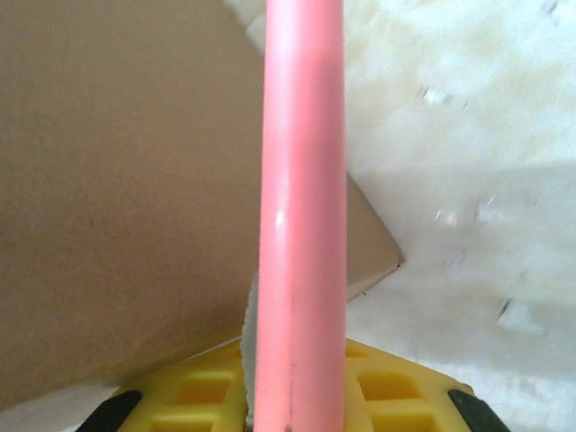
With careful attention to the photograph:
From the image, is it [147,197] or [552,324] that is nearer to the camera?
[147,197]

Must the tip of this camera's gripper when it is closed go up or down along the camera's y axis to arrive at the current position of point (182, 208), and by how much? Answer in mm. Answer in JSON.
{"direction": "up", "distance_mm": 38}

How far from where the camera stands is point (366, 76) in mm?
172

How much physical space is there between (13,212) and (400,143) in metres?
0.146

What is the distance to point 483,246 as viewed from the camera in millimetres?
144

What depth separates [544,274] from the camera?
13.3 centimetres

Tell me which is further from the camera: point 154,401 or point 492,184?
point 492,184

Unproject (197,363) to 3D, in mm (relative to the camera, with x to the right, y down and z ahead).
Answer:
(-19, 31, 75)

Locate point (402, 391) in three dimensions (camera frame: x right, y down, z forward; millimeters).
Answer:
(23, 34, 70)

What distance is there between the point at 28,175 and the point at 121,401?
47 millimetres

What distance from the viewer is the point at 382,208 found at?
168 millimetres

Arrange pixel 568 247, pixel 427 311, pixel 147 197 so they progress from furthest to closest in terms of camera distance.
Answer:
pixel 427 311 > pixel 568 247 > pixel 147 197

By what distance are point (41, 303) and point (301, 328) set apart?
0.150ft

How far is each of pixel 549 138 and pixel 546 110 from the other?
1.1cm

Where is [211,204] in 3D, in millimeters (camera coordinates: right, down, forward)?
(-21, -4, 95)

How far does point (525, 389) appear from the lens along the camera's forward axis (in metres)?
0.136

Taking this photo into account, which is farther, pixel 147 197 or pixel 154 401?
pixel 147 197

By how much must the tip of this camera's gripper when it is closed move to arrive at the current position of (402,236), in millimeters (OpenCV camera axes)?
(52, -28, 69)

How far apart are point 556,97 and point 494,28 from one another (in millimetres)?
38

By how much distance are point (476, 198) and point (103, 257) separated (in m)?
0.138

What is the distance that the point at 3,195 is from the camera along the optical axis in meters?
0.065

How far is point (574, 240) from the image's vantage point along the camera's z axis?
0.127m

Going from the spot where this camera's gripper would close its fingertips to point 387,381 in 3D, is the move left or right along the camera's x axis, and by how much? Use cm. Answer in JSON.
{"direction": "right", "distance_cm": 2.0}

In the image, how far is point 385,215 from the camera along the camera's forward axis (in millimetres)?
167

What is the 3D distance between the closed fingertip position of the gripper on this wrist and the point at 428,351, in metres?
0.091

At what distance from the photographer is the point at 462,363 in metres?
0.149

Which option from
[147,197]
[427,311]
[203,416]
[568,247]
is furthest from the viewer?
[427,311]
